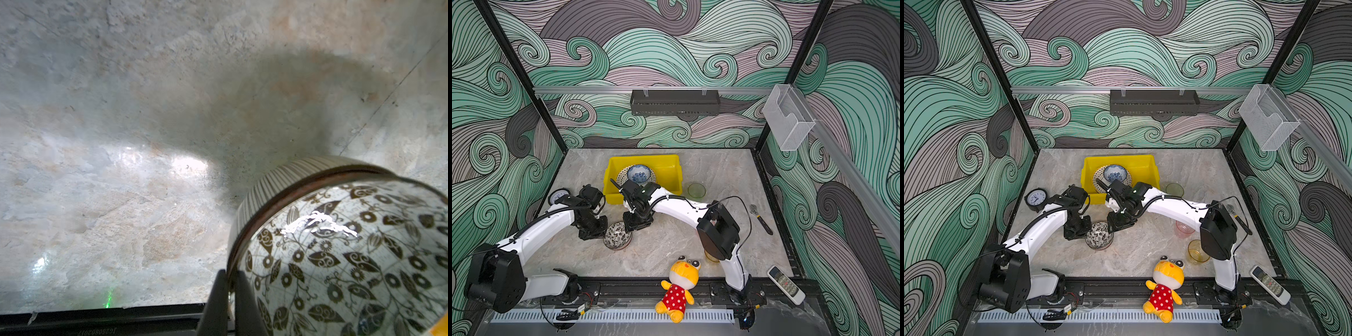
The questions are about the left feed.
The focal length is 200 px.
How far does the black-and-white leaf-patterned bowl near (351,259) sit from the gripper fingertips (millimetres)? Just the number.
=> 99
